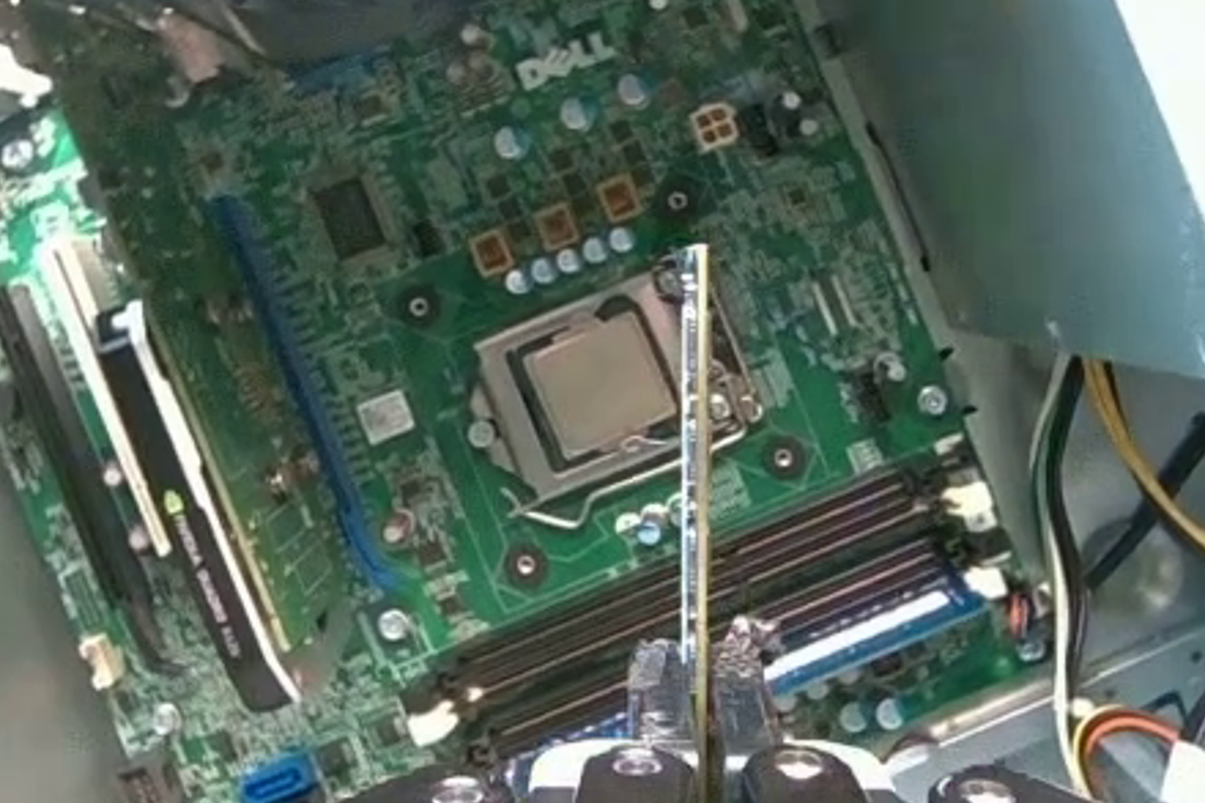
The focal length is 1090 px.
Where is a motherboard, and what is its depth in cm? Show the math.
Pixel: (319, 346)
Edge pixels: (4, 455), (911, 287)
Apparent span = sqrt((911 - 4)**2 + (455 - 287)**2) = 922 px
Actual span ~ 25.0 cm
Depth = focal length * actual span / apparent span = 1090 * 25.0 / 922 = 29.6 cm
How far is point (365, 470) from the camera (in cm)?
29.4
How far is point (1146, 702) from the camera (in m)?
0.303
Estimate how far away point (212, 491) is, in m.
0.222
